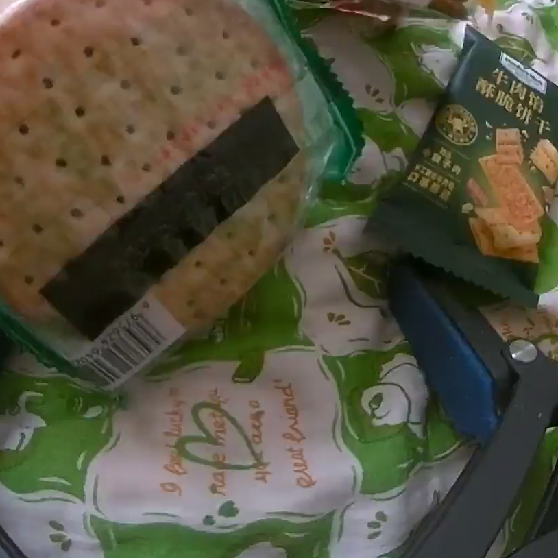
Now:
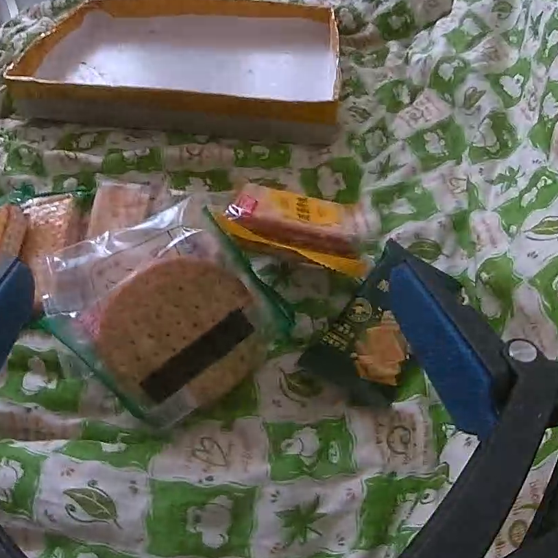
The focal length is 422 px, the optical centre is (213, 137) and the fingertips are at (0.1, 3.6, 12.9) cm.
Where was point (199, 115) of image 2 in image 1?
out of view
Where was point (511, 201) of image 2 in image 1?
out of view
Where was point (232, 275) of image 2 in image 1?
[252, 19]
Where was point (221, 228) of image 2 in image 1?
out of view
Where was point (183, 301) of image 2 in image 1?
[142, 73]
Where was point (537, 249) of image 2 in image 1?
out of view
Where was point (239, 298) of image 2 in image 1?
[267, 76]
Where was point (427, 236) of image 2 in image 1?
[513, 30]
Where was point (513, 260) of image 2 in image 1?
out of view
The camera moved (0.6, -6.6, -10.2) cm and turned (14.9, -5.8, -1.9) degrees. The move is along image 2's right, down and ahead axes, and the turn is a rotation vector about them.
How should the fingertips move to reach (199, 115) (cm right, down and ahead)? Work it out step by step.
Same point in image 1: out of view, so can't triangulate
Estimated depth: about 32.0 cm
Right of the camera = (x - centre x) * depth / focal length = (199 - 213) * 32.0 / 422 = -1.1 cm
Down from the camera = (y - centre y) * depth / focal length = (115 - 137) * 32.0 / 422 = -1.7 cm
From the fingertips = (right, down, depth) - fingertips = (-1.1, -1.7, 32.0) - (0.1, 3.6, 12.9) = (-1.2, -5.3, 19.1) cm
Is that point where the fingertips would close? no
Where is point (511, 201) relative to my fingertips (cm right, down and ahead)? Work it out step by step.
Same point in image 1: out of view, so can't triangulate
Estimated depth: about 18.9 cm
Right of the camera: about 16.5 cm
Down from the camera: about 3.6 cm
From the fingertips = (right, down, depth) - fingertips = (16.5, 3.6, 18.9) - (0.1, 3.6, 12.9) = (16.4, 0.0, 6.0) cm
Is that point where the fingertips would close? no
